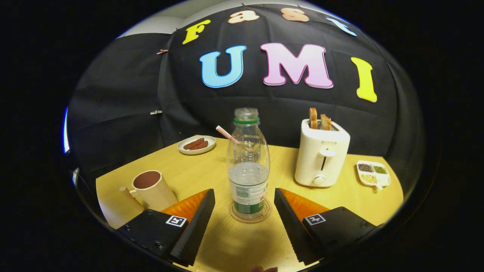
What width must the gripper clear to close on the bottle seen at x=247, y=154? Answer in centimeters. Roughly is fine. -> roughly 6 centimeters
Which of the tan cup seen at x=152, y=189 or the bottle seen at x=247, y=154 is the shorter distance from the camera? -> the bottle
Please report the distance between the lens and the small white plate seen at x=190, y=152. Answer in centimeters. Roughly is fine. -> roughly 52 centimeters
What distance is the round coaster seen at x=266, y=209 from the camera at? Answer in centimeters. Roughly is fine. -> roughly 22 centimeters
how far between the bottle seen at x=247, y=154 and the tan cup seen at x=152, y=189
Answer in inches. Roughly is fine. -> roughly 8 inches
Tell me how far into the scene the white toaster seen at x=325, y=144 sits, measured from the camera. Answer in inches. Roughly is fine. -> roughly 9 inches
